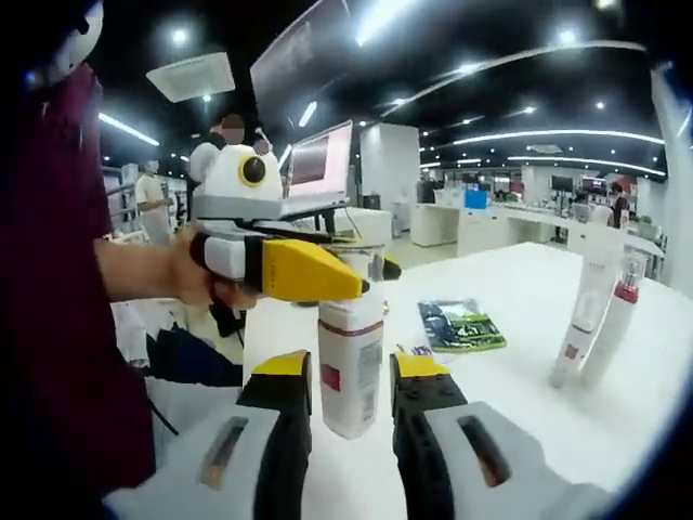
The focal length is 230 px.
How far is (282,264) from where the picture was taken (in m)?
0.099

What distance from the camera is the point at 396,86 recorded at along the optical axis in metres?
2.962

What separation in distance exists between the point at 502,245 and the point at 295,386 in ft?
9.241

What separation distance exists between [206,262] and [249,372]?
0.190 metres

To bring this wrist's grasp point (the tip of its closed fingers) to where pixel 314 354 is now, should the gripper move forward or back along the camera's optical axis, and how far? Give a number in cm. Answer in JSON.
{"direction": "forward", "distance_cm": 15.4}

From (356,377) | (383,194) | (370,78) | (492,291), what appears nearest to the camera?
(356,377)

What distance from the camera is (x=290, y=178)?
831 mm

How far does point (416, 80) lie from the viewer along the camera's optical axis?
8.889 feet

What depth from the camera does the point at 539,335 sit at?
252 mm

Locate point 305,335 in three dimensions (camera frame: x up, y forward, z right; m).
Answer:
(-0.124, 0.328, -0.069)

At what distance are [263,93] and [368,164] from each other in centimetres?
424.7

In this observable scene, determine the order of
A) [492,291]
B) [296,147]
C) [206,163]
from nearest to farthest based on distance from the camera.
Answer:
[206,163] < [492,291] < [296,147]

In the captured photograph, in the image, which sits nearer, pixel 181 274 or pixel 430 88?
pixel 181 274

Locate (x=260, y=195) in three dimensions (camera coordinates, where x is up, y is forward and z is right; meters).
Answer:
(0.051, 0.185, -0.079)

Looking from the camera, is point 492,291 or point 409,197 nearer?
point 492,291

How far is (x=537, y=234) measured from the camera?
2403 millimetres

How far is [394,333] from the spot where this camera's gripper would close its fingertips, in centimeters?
21.4

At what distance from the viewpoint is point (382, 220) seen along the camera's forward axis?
210.2 cm

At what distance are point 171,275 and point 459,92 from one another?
4345 millimetres

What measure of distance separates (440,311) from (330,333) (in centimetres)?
32.2

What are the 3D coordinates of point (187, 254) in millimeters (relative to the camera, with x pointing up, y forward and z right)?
(0, 155, -136)

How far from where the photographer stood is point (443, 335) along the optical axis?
30.0 centimetres

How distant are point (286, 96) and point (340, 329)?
2.854 feet

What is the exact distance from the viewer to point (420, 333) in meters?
0.317

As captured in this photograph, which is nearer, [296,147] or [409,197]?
[296,147]

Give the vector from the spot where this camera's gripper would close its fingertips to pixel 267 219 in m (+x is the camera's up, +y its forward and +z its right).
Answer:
(0.087, 0.071, -0.087)

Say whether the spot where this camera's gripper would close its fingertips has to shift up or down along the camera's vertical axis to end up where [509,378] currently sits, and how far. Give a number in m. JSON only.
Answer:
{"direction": "down", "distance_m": 0.093}
